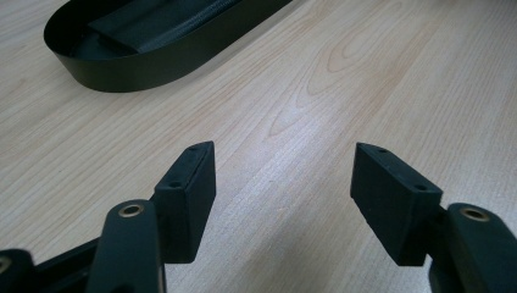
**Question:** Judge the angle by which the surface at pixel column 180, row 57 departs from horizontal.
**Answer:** 89°

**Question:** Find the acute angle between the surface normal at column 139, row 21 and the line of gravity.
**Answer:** 2°

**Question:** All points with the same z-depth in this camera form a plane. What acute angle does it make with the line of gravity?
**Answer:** 53°

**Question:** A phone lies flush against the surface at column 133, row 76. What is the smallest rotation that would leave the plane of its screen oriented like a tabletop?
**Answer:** 89°

